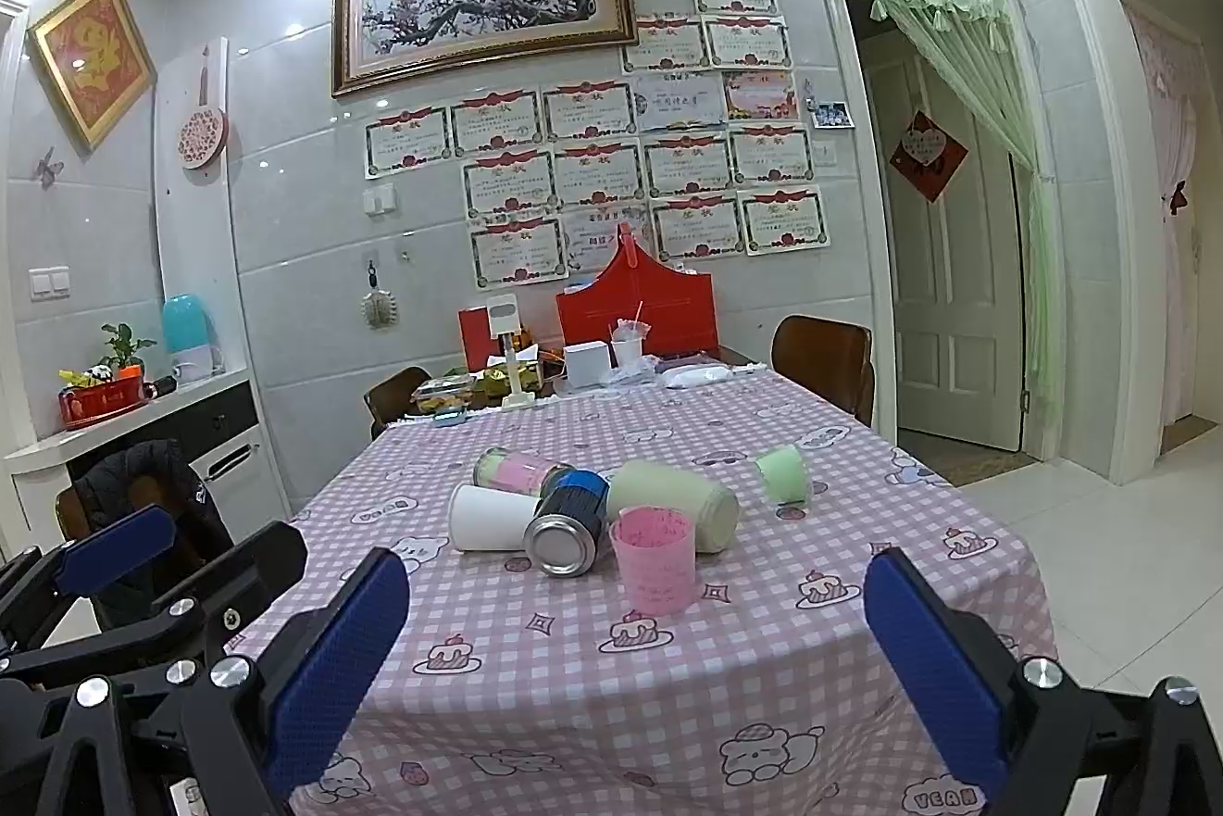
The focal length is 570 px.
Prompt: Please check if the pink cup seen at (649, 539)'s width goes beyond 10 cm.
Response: nope

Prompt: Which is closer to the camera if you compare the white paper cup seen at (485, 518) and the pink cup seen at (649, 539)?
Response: The pink cup is nearer the lens.

